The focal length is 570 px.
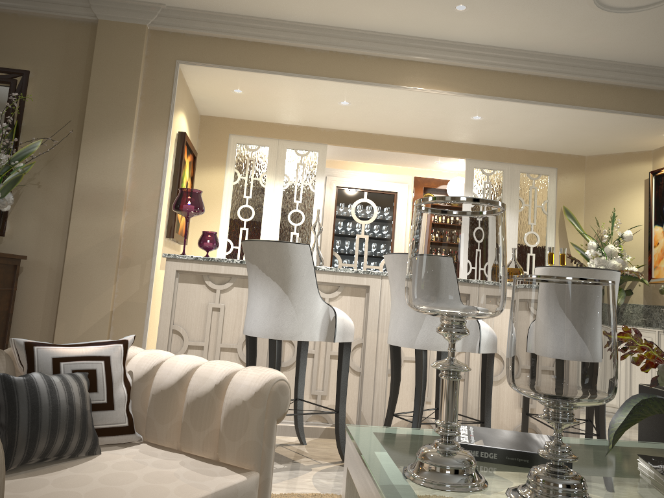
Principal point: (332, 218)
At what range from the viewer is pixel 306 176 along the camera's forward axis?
183 inches

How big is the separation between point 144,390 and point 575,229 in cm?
423

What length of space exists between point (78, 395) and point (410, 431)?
664cm

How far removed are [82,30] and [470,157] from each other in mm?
3048

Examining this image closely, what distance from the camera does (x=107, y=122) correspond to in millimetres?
3394

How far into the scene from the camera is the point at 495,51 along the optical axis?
372 centimetres

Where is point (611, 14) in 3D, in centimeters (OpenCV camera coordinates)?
(154, -112, 316)

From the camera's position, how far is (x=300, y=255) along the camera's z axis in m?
2.42

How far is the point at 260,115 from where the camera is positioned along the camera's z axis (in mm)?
4485

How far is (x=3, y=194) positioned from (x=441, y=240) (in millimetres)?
2533

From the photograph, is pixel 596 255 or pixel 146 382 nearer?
pixel 146 382

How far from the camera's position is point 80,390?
4.01 ft

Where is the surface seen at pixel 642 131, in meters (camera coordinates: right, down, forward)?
(2.25, -0.62, 4.15)

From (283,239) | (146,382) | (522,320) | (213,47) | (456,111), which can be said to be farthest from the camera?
(283,239)

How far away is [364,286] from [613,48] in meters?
2.20

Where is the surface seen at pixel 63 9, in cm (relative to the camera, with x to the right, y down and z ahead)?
(-162, -126, 346)

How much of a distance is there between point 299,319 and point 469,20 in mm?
2079

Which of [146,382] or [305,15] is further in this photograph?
[305,15]

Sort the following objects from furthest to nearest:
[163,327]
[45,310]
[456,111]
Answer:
[456,111], [45,310], [163,327]

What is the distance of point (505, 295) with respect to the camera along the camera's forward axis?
4.59 ft

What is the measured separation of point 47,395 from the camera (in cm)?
115

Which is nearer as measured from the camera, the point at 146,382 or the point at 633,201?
the point at 146,382

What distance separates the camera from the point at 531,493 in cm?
127
